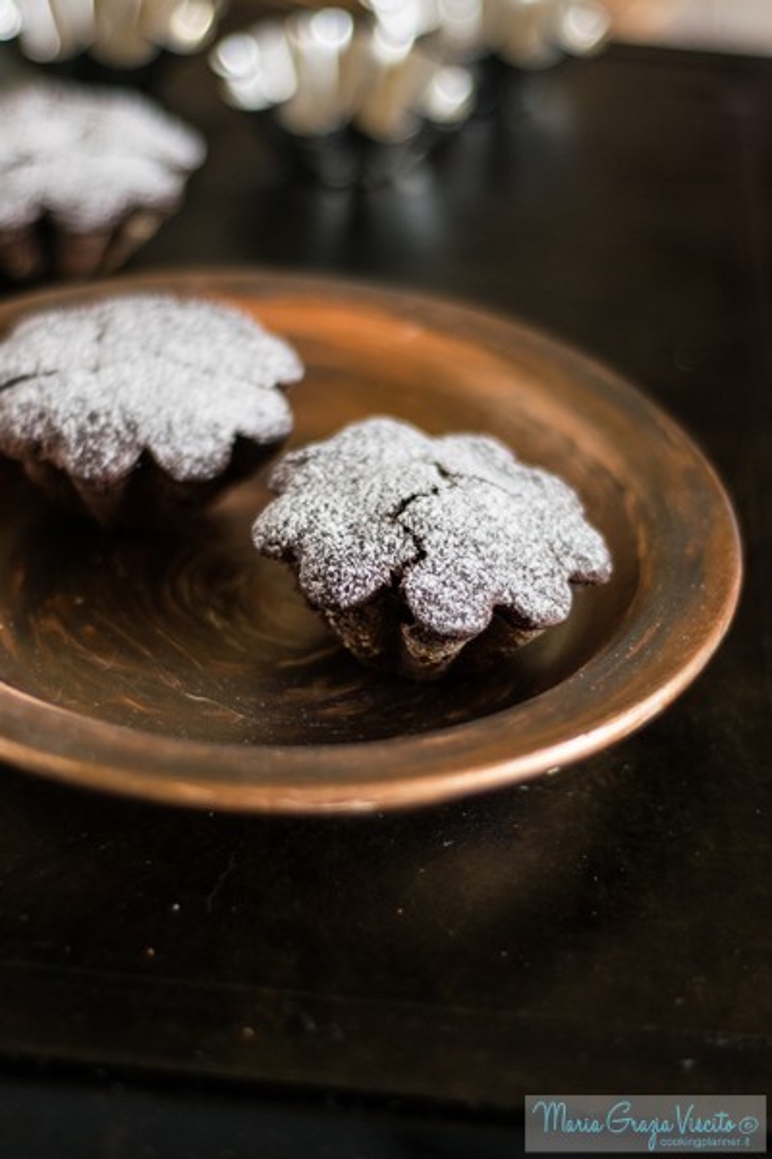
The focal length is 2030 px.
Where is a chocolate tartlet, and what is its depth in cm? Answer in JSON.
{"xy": [427, 541], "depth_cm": 42.0}
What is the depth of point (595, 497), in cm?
48.1
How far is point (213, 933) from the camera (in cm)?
40.0
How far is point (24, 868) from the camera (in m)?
0.408
